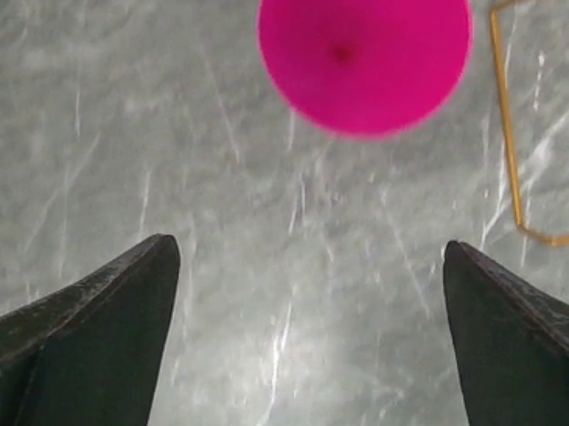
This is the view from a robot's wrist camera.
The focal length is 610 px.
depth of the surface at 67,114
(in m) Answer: 0.402 metres.
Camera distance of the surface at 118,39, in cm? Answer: 39.2 centimetres.
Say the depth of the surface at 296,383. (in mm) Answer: 434 millimetres.
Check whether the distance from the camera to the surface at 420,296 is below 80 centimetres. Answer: Yep.
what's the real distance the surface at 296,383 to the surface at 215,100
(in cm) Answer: 20.3 centimetres.
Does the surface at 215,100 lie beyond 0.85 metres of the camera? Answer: Nope.
